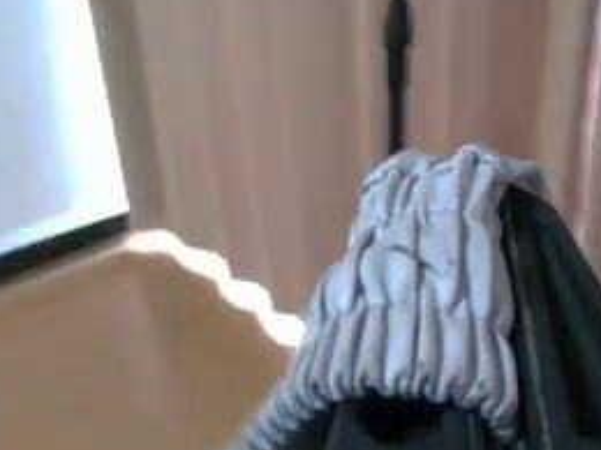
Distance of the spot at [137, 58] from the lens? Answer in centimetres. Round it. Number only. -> 163
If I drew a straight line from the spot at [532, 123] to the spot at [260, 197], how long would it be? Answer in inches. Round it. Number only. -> 26
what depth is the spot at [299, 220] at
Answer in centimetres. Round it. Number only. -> 138
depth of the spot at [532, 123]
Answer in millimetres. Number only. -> 878
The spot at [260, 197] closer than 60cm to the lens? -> No
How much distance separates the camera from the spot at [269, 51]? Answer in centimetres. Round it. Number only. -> 126
